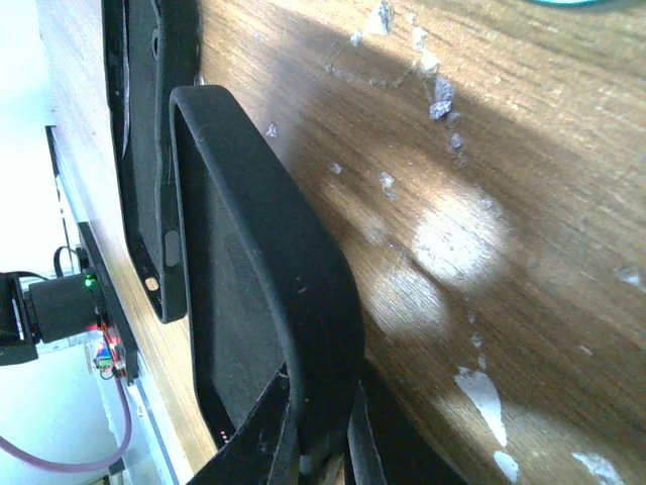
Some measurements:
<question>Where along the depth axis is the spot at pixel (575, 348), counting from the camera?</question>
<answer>55 mm</answer>
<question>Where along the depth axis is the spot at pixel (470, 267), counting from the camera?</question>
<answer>65 mm</answer>
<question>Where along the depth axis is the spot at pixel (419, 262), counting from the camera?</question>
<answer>74 mm</answer>
